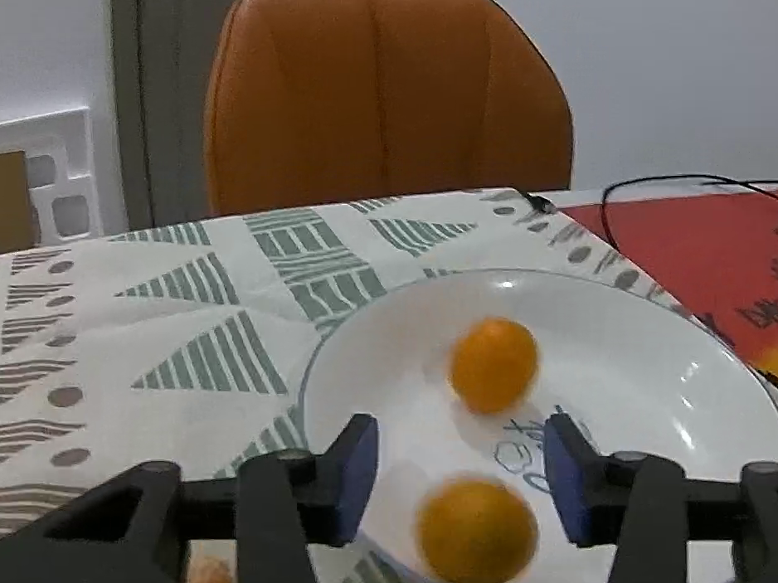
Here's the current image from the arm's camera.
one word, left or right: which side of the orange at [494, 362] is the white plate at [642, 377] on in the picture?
Right

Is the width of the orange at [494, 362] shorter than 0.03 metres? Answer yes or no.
No

